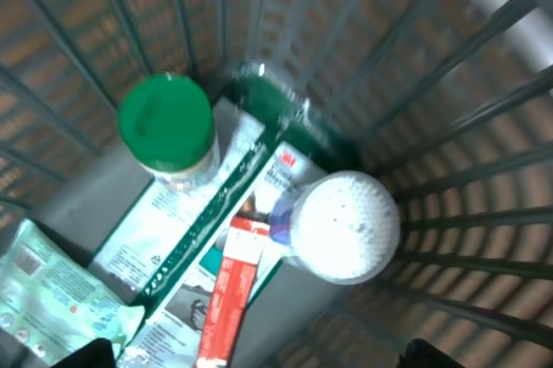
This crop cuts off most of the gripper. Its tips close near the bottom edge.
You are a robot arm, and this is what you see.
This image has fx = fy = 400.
the green-lidded jar at (166, 116) less than 150 mm from the end effector fingertips Answer: No.
How far forward until the jaws are level with the red packet at (247, 235)? Measure in millimeters. Digits only. Answer: 233
The gripper needs to line up with the red packet at (247, 235); what side-to-side move does that take? Measure in millimeters. Answer: 8 left
